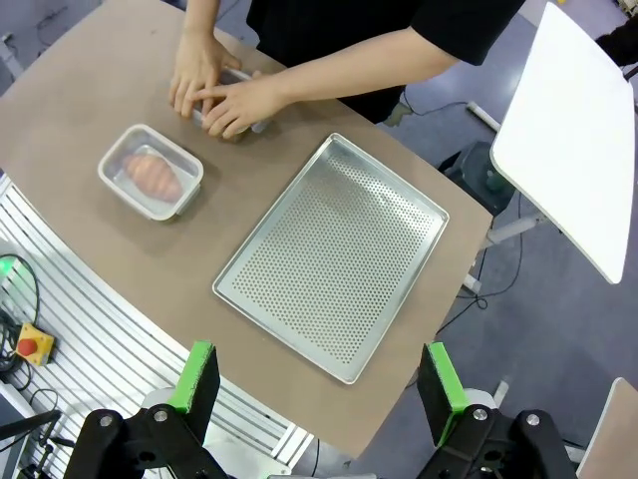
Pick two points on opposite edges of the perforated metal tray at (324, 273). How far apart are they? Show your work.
Real size: about 30.7 cm
Edges: (270, 209), (402, 302)
Apparent size = sqrt((402 - 270)^2 + (302 - 209)^2) = 161 px
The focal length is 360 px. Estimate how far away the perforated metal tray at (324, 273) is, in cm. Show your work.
Depth = focal length * real size / apparent size = 360 * 30.7 / 161 = 68.6 cm
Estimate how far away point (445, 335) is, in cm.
161.7
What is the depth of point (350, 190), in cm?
71.4
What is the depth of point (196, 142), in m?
0.681
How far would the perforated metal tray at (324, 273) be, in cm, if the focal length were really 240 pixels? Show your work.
Depth = focal length * real size / apparent size = 240 * 30.7 / 161 = 45.8 cm
